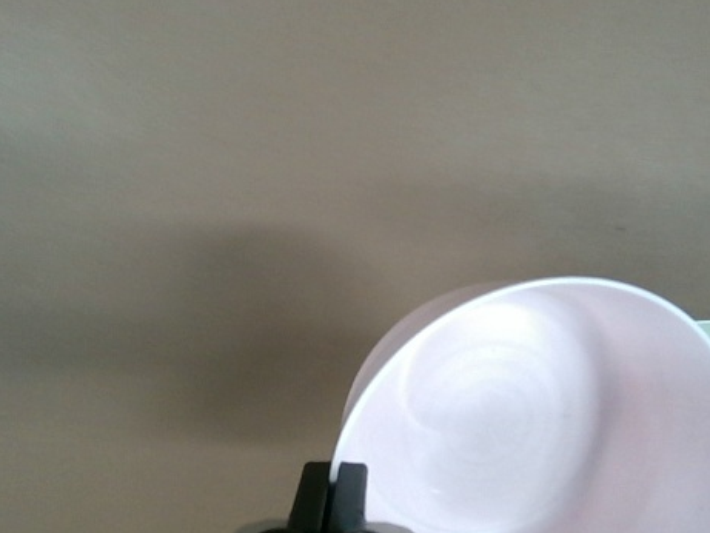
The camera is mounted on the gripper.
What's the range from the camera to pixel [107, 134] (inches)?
11.7 in.

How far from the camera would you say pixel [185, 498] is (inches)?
13.0 in.

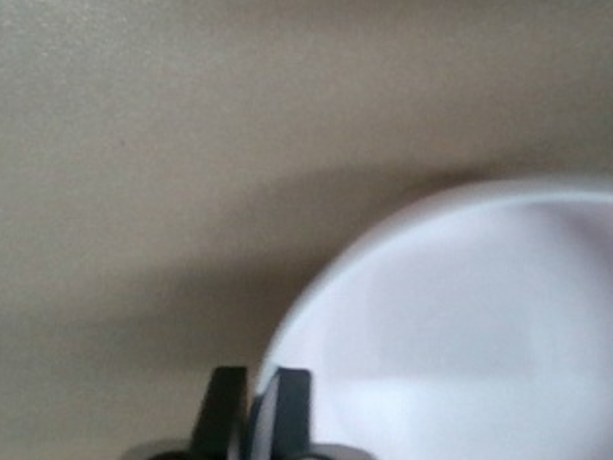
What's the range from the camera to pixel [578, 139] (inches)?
6.8 in.

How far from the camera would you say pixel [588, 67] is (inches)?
6.6 in.

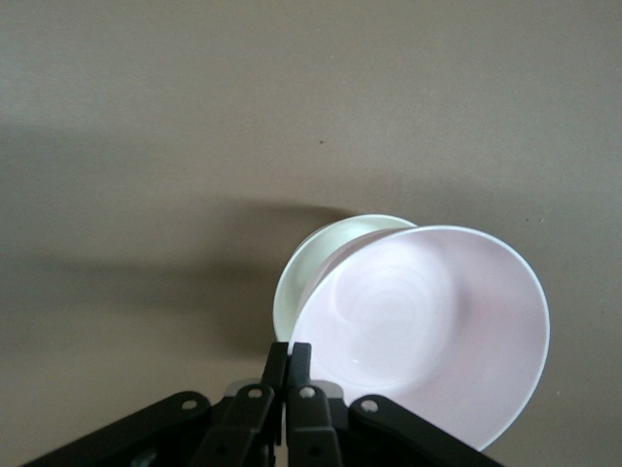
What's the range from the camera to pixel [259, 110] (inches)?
9.4 in.

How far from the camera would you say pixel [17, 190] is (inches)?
8.8 in.

